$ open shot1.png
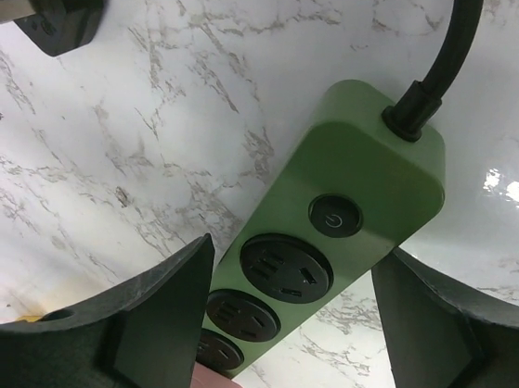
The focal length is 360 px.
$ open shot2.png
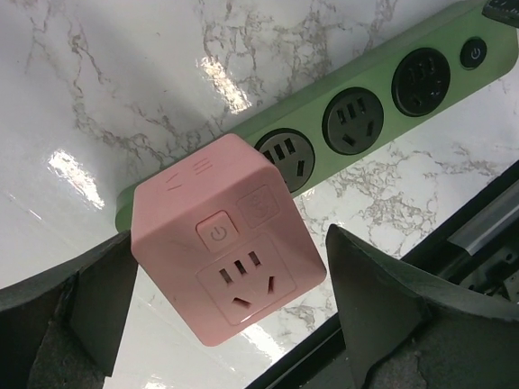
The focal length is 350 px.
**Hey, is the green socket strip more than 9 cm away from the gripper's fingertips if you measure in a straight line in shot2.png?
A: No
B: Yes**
B

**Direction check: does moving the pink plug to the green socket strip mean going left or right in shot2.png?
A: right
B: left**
A

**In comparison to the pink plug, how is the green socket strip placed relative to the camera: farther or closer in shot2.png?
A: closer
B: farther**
B

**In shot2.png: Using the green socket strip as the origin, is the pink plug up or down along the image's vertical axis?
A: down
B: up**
A

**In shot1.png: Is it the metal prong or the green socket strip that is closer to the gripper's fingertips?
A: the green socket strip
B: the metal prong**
A

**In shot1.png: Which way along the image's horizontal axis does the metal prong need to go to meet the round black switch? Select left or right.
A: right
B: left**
A

